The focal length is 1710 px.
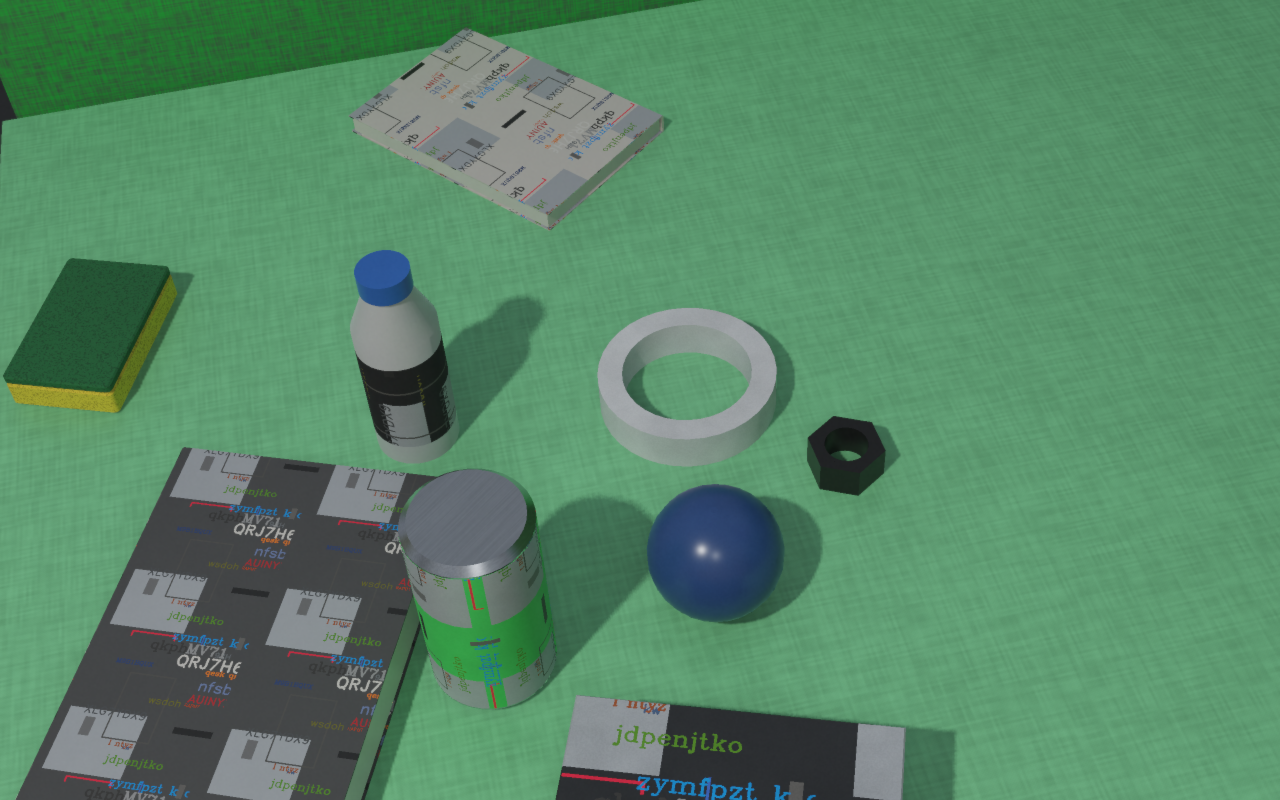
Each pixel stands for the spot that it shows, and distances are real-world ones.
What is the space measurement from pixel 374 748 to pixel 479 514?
0.472 feet

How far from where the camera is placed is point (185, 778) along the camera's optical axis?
826 millimetres

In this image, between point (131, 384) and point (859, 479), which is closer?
point (859, 479)

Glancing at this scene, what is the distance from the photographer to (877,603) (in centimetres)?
91.0

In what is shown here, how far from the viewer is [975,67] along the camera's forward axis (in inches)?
47.73

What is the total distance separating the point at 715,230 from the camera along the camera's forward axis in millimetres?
1112

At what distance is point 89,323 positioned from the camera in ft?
3.437

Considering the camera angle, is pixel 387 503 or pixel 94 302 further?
pixel 94 302

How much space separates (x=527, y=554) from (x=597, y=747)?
9.5cm

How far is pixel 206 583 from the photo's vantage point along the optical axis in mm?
904

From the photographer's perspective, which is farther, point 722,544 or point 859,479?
point 859,479

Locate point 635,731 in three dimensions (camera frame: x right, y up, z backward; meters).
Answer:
(-0.002, -0.155, -0.797)

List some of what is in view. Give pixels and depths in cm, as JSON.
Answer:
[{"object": "sponge", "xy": [91, 335], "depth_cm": 104.1}, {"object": "nut", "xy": [845, 440], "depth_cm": 97.5}]

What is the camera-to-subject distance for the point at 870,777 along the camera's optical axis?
775mm

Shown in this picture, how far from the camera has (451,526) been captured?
2.639ft

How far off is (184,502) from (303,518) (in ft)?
0.228

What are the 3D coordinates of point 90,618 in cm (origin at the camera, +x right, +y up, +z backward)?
(-29.9, -11.9, -92.9)

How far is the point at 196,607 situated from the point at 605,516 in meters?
0.227
